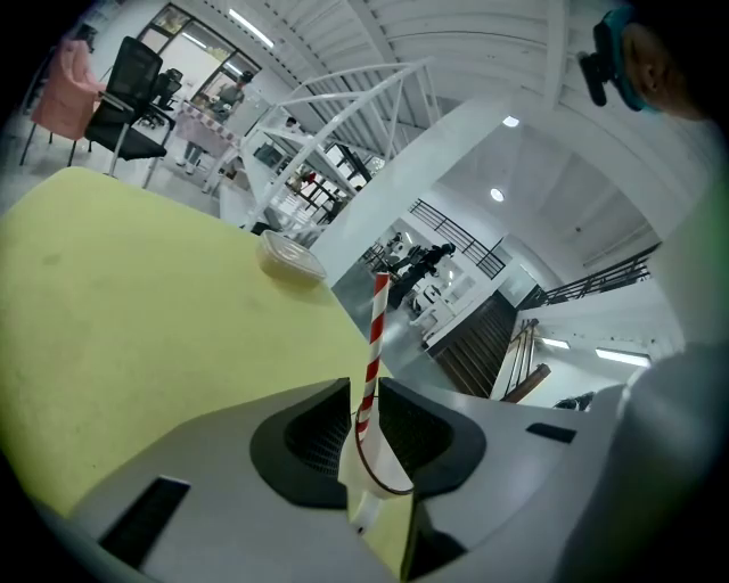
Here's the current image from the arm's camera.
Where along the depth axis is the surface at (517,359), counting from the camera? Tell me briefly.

Measured from the camera, the surface at (517,359) is 103.3 in away.

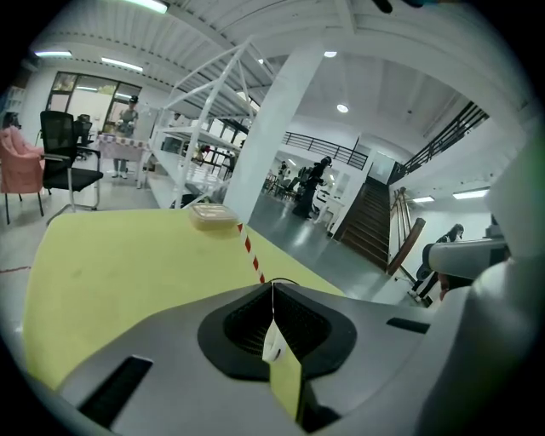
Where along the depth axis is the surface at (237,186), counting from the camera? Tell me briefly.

Measured from the camera, the surface at (237,186) is 44.9 in away.

